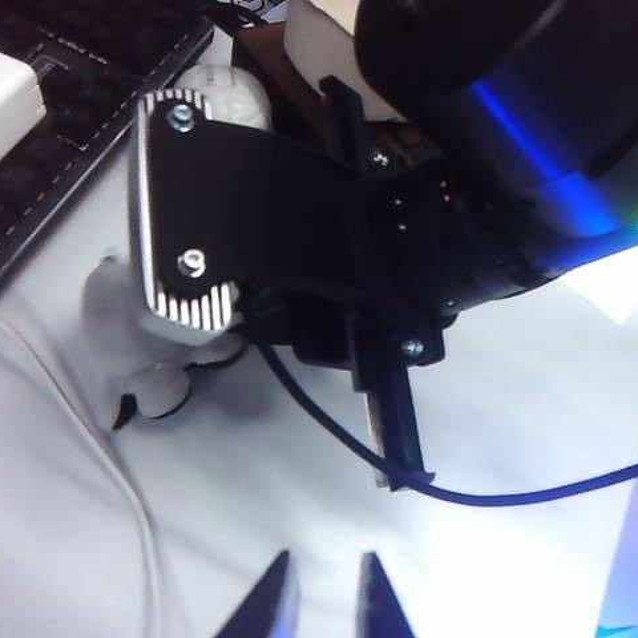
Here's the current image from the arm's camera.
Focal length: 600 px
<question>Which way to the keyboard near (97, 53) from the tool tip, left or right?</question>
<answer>Relative to the end effector, the keyboard near (97, 53) falls on the left.</answer>
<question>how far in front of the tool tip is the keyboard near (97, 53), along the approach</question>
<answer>The fingertips would come level with the keyboard near (97, 53) after a forward move of 315 mm.</answer>
